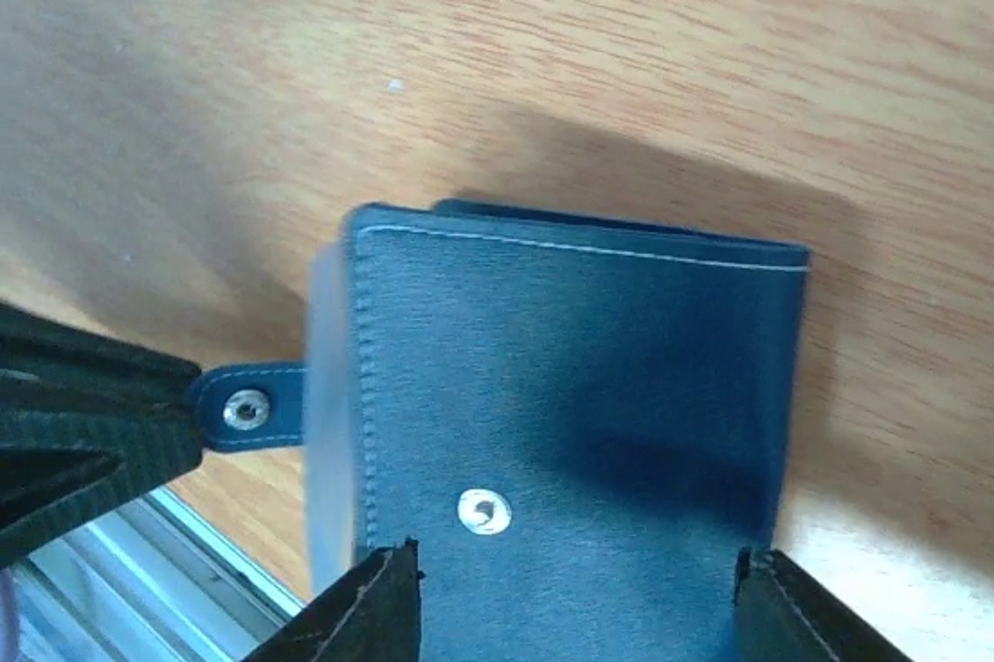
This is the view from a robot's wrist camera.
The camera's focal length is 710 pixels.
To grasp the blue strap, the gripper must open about 2.3 centimetres.
